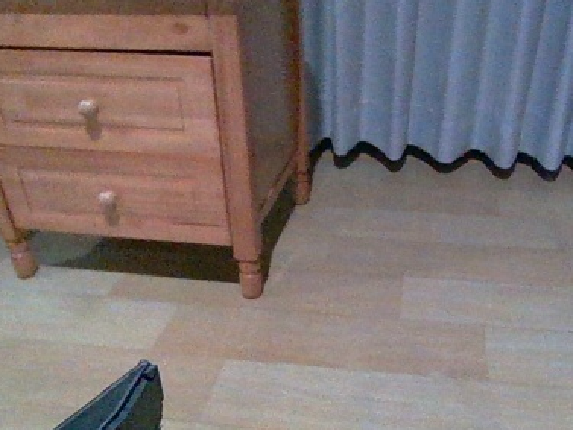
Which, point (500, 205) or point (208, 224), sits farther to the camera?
point (500, 205)

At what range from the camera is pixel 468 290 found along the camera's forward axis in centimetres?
101.0

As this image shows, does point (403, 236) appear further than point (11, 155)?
Yes

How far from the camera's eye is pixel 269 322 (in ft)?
3.171

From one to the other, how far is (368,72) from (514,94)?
29.1 cm

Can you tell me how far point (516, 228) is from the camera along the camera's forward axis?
46.22 inches

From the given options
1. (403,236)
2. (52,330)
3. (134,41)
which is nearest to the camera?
(134,41)

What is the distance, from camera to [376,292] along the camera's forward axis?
1.025 meters

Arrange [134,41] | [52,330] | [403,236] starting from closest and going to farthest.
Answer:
[134,41]
[52,330]
[403,236]

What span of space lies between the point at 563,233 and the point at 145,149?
2.619 feet

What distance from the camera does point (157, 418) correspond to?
101 millimetres

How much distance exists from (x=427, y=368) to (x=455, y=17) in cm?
65.6

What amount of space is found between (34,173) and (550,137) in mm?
940

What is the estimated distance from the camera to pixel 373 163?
147.4 centimetres

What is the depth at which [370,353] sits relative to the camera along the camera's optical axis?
0.891m

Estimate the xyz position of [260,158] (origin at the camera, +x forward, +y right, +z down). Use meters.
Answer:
(0.937, -0.037, -0.085)

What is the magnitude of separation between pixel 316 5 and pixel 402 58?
7.52 inches

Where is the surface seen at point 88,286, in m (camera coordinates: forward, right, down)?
(1.080, -0.338, 0.125)

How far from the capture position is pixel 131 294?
41.52 inches

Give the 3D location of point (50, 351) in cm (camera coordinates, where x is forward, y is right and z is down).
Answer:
(93.1, -34.9, 20.5)

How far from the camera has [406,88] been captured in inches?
47.43

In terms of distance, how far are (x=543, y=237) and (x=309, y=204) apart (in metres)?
0.489
